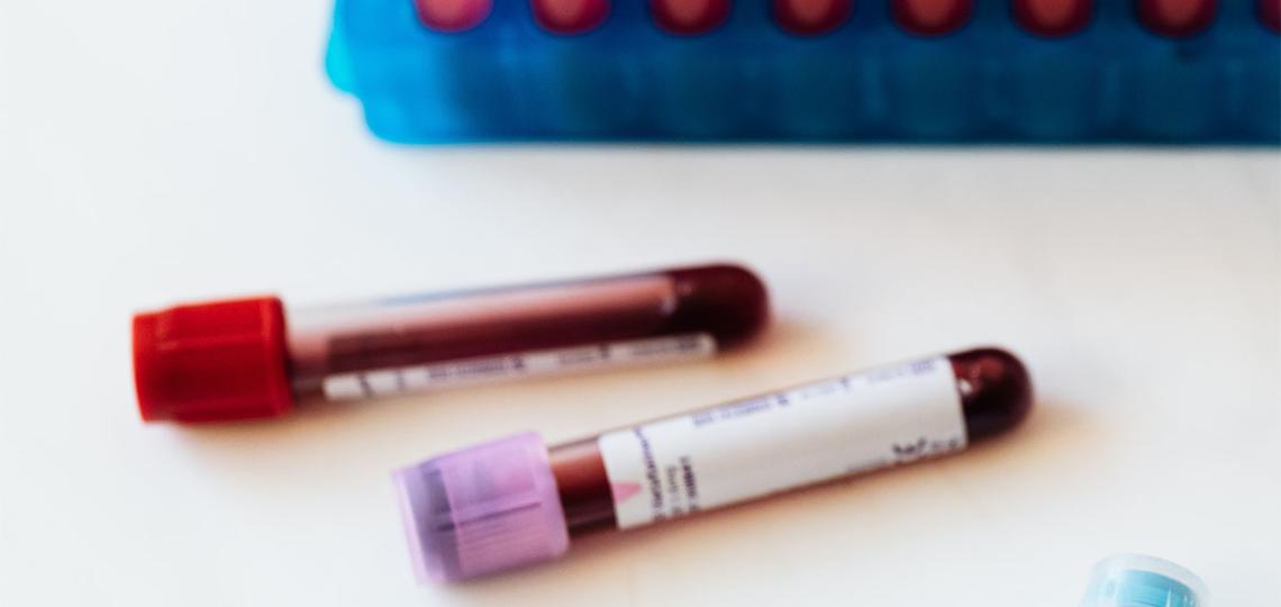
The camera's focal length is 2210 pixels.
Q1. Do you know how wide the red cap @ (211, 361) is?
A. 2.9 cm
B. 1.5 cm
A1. B

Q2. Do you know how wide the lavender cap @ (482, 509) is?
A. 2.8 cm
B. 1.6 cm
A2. B

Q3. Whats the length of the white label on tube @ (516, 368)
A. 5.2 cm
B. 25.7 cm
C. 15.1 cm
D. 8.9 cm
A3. A

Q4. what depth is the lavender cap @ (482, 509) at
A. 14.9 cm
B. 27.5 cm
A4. B

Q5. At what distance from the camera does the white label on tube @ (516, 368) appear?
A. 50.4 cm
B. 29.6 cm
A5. B

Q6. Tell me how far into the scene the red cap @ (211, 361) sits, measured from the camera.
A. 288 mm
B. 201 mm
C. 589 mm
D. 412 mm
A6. A

